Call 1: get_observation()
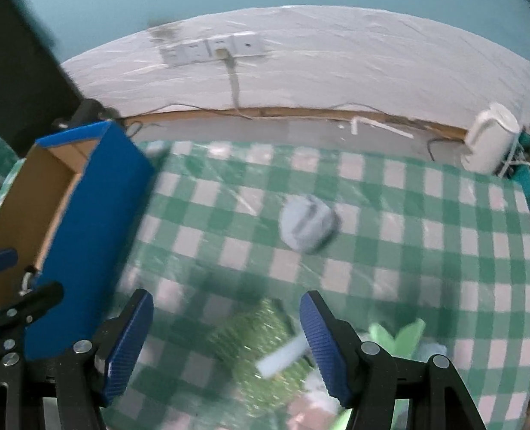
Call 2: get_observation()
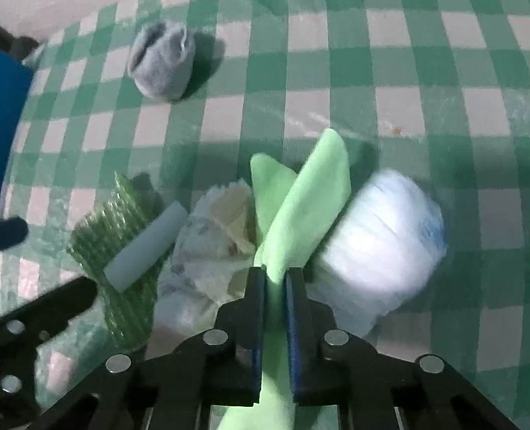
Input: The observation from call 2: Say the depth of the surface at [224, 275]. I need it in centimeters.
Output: 13.9
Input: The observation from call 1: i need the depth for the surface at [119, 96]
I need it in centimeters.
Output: 92.0
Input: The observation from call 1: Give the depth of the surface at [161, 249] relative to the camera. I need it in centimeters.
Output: 30.6
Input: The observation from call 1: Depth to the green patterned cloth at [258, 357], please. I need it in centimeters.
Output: 24.1
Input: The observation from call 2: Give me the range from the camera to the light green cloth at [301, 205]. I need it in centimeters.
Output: 13.0
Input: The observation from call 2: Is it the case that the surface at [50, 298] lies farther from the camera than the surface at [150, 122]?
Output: no
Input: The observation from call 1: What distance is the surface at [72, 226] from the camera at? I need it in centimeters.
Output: 23.1
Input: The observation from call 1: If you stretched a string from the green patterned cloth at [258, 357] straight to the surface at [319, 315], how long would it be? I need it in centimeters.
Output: 18.0
